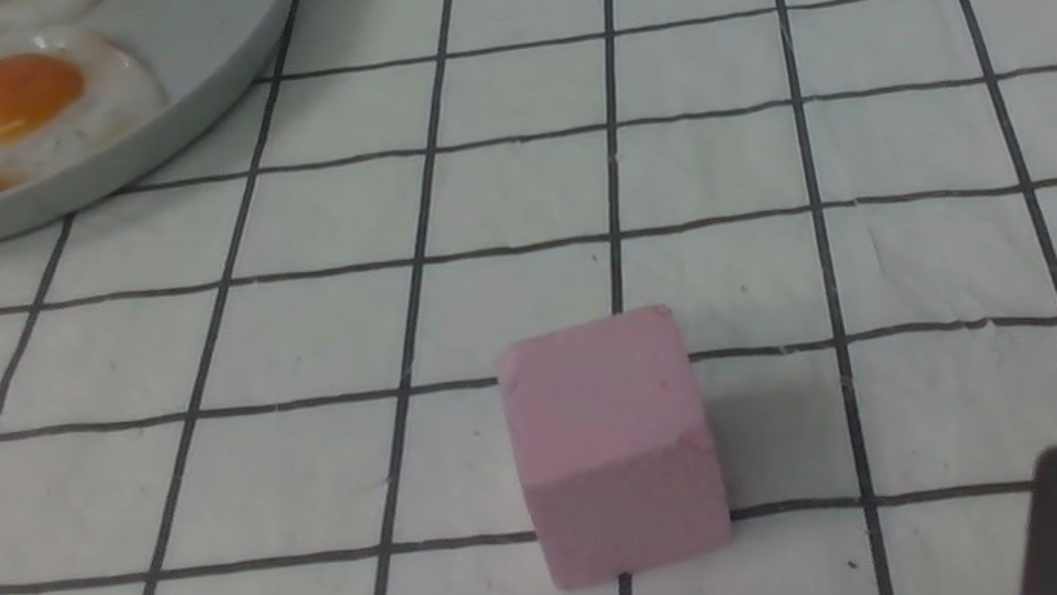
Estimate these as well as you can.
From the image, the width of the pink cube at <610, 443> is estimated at 0.034 metres.
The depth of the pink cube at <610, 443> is 0.243 metres.
